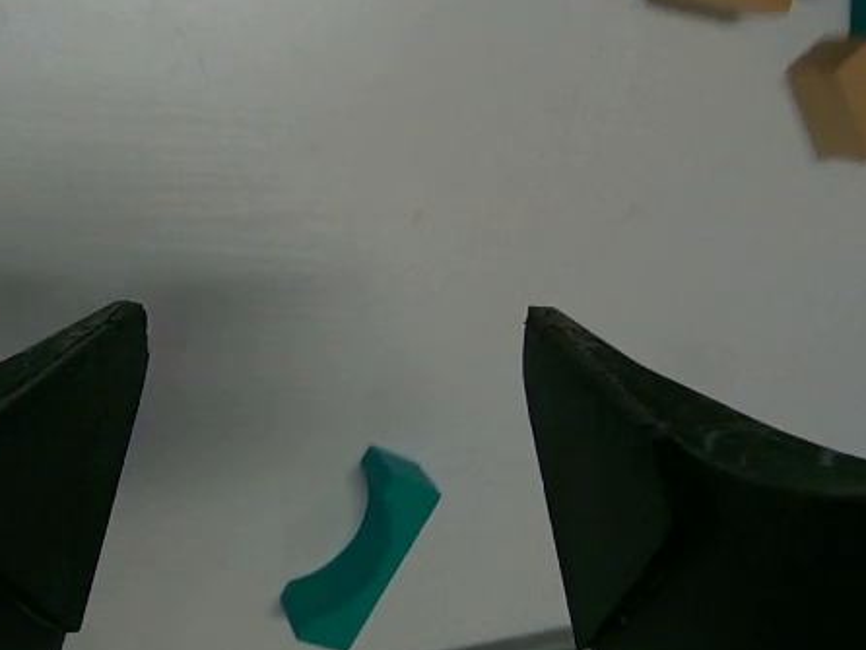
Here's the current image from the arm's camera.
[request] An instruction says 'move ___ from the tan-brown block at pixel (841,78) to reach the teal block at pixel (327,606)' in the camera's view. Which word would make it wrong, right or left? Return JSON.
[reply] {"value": "right"}
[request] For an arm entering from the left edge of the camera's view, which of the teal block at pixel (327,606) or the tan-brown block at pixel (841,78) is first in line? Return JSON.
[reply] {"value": "the teal block"}
